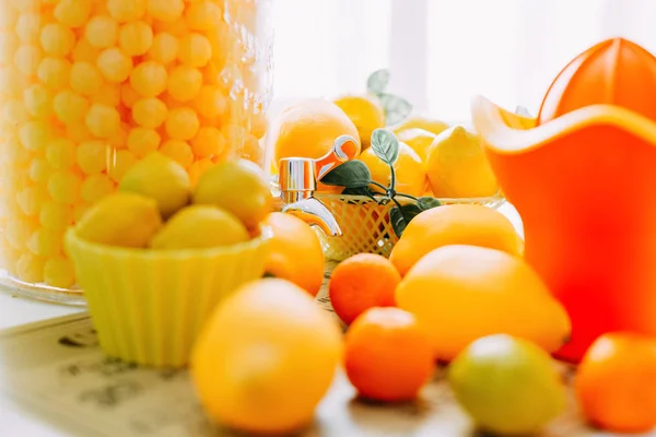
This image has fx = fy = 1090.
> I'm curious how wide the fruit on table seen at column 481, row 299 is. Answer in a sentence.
It's about 0.064 m across.
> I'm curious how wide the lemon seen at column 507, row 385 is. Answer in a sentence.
It's about 0.046 m across.
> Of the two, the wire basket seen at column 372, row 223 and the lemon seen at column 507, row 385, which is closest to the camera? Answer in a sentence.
The lemon is closer to the camera.
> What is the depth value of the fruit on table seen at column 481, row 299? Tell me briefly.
Depth: 0.595 m.
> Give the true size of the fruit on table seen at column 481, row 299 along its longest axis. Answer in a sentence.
I'd put the fruit on table seen at column 481, row 299 at 0.095 m.
